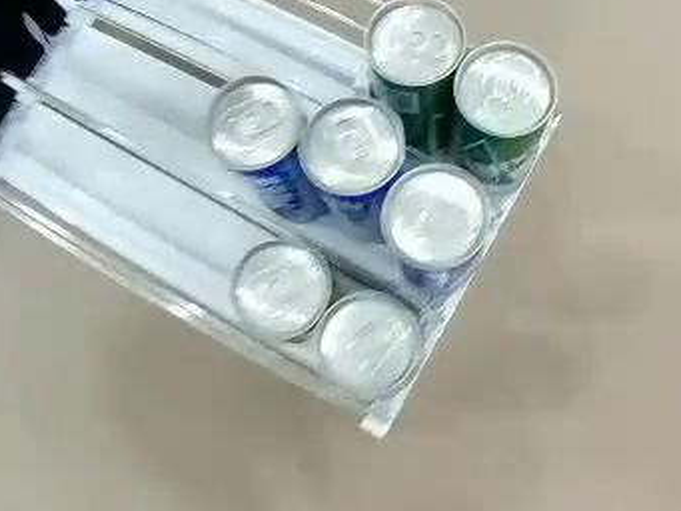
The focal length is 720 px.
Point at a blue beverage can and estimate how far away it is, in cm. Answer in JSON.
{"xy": [352, 140], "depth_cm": 34.5}
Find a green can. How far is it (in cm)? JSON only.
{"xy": [416, 40], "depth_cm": 34.8}
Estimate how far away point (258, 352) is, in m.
0.48
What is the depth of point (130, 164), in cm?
48.0
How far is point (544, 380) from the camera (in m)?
0.48
